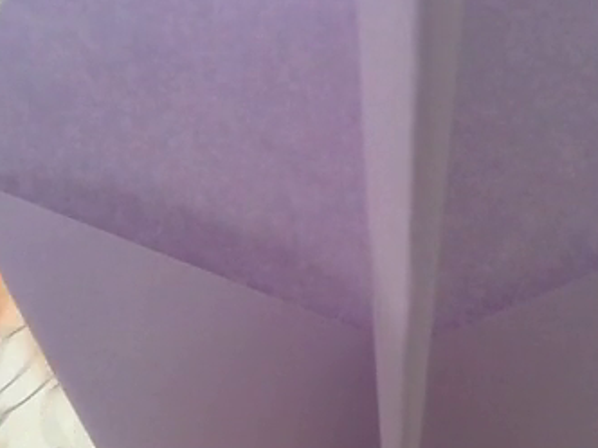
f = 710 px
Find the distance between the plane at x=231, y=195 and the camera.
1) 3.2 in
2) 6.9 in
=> 1) 3.2 in
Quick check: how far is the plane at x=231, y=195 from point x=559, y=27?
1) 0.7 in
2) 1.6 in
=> 2) 1.6 in
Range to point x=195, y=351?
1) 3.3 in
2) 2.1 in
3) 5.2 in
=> 1) 3.3 in
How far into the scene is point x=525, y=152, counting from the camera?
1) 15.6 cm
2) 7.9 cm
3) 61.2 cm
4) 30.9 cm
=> 2) 7.9 cm
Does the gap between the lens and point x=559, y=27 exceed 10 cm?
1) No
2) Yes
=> 1) No
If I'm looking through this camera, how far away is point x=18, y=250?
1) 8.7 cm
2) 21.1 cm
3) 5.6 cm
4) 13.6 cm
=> 1) 8.7 cm
